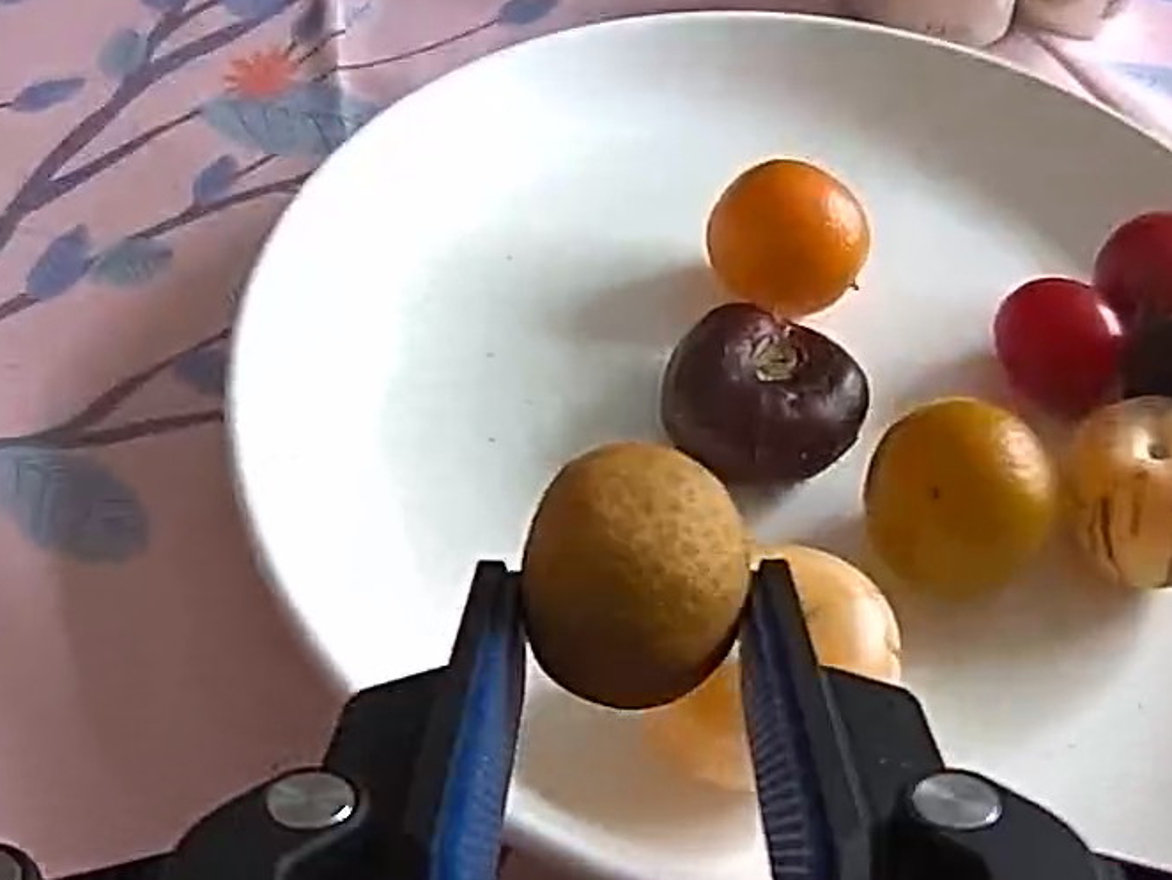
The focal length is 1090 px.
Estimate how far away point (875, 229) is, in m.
0.286
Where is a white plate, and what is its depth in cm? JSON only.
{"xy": [470, 301], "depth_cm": 24.7}
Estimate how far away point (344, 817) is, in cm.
7.6
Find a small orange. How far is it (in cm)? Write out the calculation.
Pixel: (785, 238)
Endpoints: (715, 202), (859, 274)
Apparent span = sqrt((859 - 715)**2 + (274 - 202)**2) = 161 px
Actual span ~ 3.6 cm
Distance = focal length * actual span / apparent span = 1090 * 3.6 / 161 = 24.4 cm
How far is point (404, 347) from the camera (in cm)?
23.1
